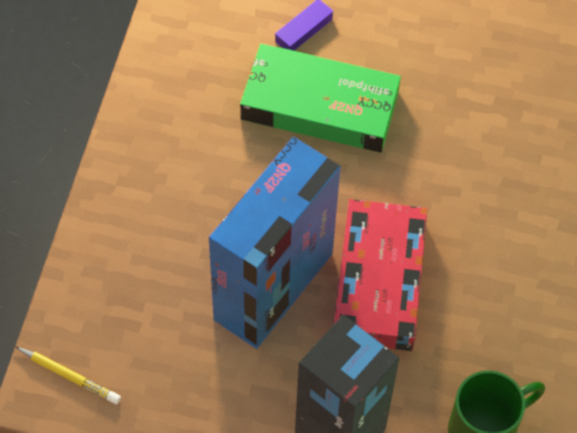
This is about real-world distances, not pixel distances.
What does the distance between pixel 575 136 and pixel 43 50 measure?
1.42 m

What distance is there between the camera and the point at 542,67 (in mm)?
2044

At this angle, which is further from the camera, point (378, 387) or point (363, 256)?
point (363, 256)

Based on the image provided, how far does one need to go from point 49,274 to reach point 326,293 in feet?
1.07

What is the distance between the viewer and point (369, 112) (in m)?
1.96

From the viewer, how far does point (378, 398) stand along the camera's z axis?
65.65 inches

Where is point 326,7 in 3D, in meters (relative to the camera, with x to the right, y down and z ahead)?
(0.049, -0.267, 2.059)

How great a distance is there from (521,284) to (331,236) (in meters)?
0.23

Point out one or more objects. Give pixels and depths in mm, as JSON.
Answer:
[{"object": "pen", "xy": [71, 375], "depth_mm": 1822}]

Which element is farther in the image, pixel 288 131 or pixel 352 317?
pixel 288 131

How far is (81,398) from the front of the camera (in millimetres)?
1820

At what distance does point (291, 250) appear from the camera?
174.6 cm

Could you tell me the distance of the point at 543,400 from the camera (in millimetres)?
1828

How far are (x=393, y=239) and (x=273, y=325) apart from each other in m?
0.17

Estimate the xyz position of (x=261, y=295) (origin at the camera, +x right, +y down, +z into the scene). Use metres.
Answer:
(-0.029, 0.085, 1.743)

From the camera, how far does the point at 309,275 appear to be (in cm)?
187.4

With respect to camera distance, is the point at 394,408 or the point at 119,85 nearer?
the point at 394,408

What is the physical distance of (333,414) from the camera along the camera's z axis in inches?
65.59
